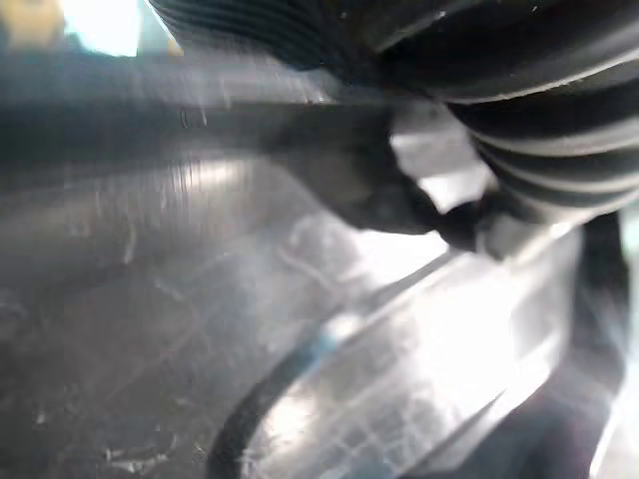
**Question:** i need the depth for the spot at pixel 324,208
Measure in mm. Tell me briefly.
**Answer:** 94 millimetres.

**Question:** i need the depth for the spot at pixel 276,141
Measure in mm. Tell me briefly.
**Answer:** 72 millimetres.

**Question:** i need the depth for the spot at pixel 561,24
Measure in mm. Tell me briefly.
**Answer:** 42 millimetres.

**Question:** i need the depth for the spot at pixel 564,79
Measure in mm. Tell me briefly.
**Answer:** 50 millimetres.

**Question:** i need the depth for the spot at pixel 231,256
Measure in mm. Tell me briefly.
**Answer:** 78 millimetres.

**Question:** i need the depth for the spot at pixel 499,24
Measure in mm. Tell me briefly.
**Answer:** 51 millimetres.

